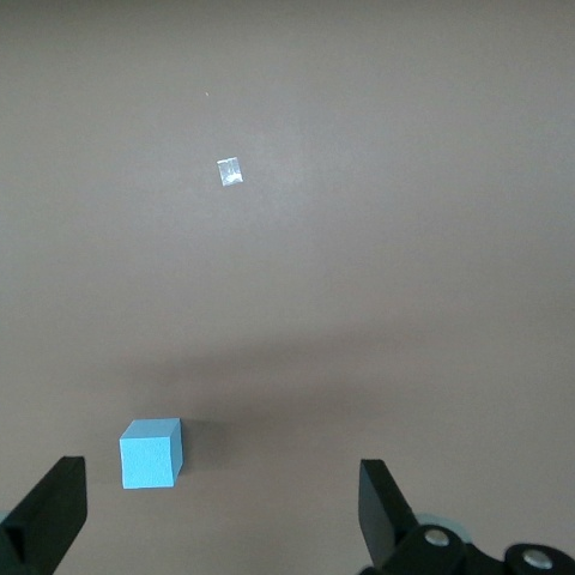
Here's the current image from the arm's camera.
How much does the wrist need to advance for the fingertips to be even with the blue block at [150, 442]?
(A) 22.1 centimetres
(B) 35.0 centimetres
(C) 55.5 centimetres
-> (B)
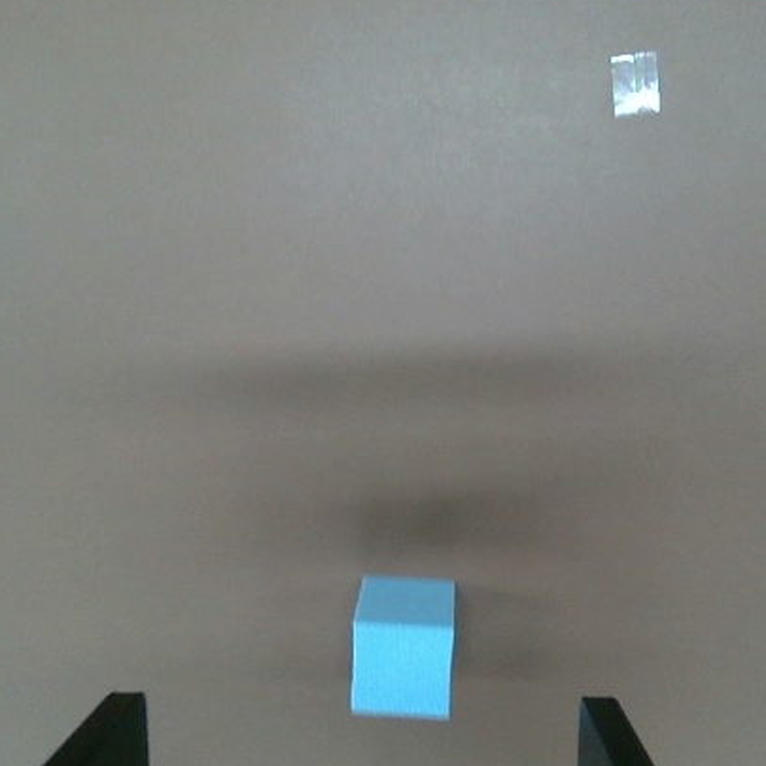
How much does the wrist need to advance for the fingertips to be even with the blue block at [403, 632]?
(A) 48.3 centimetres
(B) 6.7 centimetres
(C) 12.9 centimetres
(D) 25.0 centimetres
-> (D)
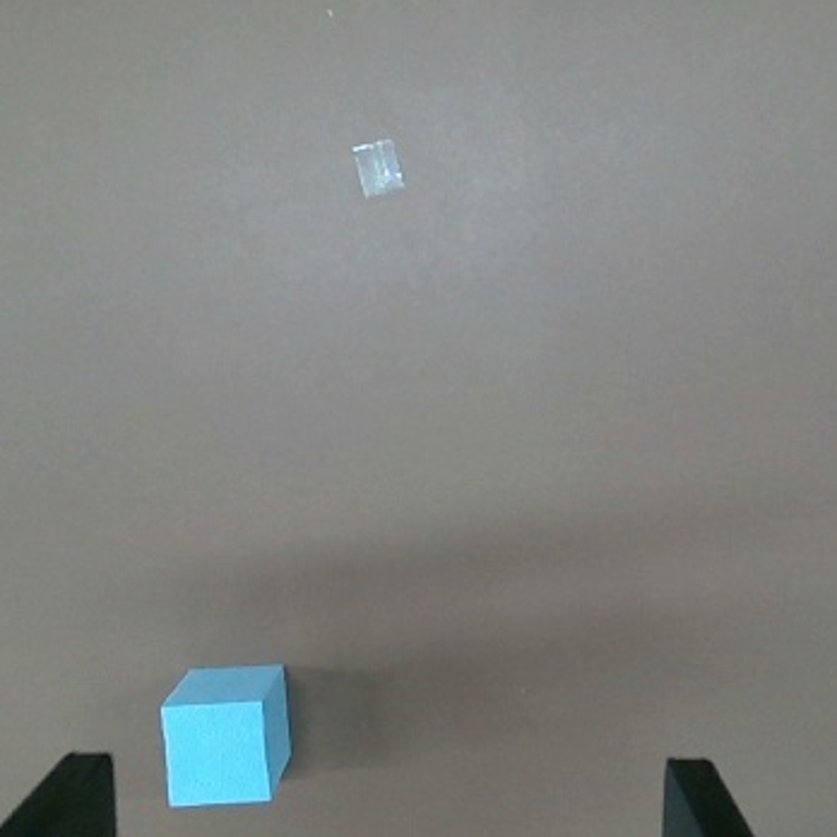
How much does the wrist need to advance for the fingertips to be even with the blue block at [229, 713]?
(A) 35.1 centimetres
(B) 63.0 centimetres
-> (A)
